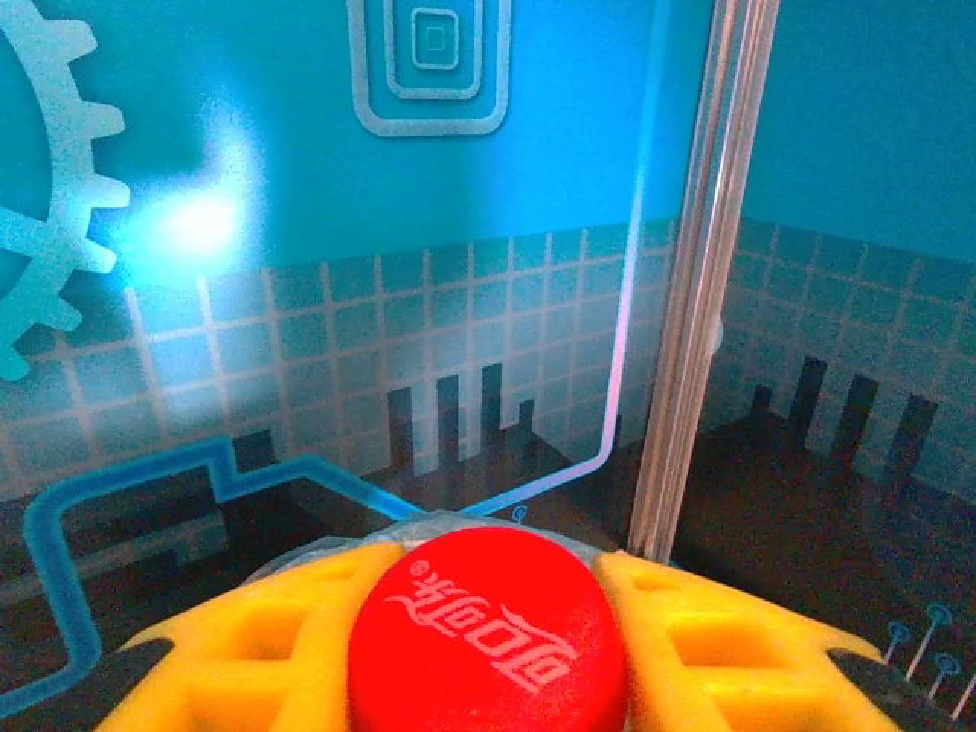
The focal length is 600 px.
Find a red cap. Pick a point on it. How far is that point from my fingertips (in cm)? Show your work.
Where the fingertips would meet: pixel (495, 583), depth ≈ 9.3 cm
Red cap: pixel (485, 632), depth ≈ 7.3 cm
Ahead = object depth - fingertip depth = 7.3 - 9.3 = -2.0 cm
Right of the fingertips ≈ -0.2 cm
Down from the fingertips ≈ -0.1 cm
Total distance = √(ahead² + right² + down²) = √((-2.0)² + (-0.2)² + (-0.1)²) = 2.0 cm
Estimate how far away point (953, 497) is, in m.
0.451
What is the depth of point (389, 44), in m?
0.356
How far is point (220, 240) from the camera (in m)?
0.345
